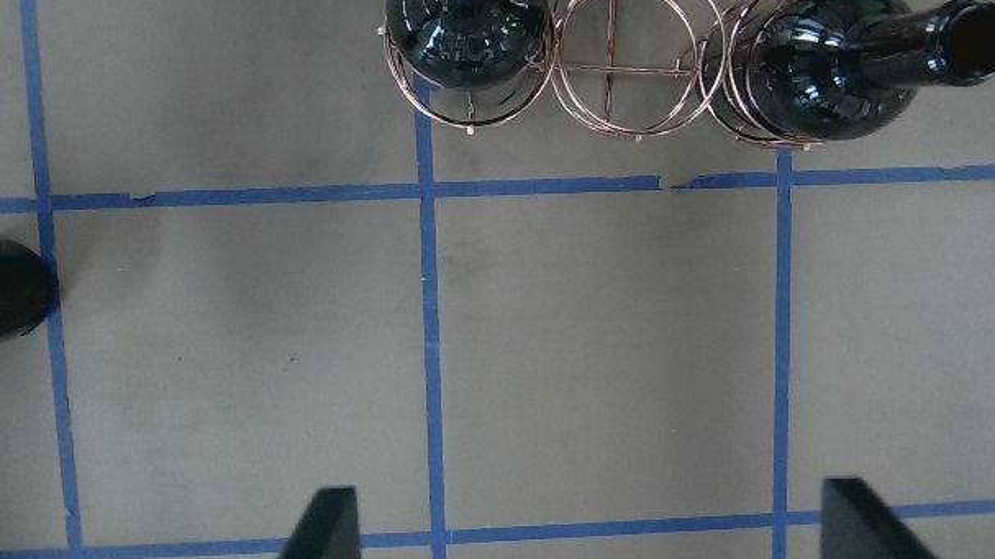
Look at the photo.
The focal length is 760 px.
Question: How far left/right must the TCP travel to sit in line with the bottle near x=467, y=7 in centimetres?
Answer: 3.5 centimeters left.

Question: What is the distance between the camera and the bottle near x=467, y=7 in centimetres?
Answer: Approx. 28.5 centimeters.

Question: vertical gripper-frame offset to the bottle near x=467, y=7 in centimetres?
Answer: 12.7 centimeters up.

